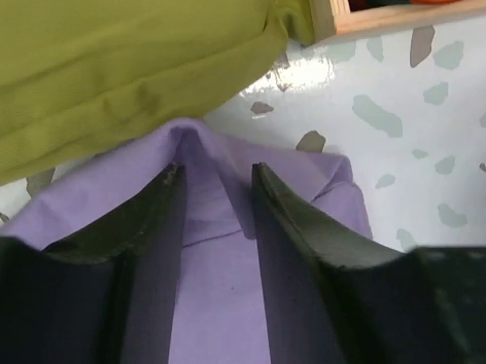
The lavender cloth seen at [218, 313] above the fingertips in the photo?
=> no
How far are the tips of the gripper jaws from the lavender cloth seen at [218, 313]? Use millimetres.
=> ~95 millimetres
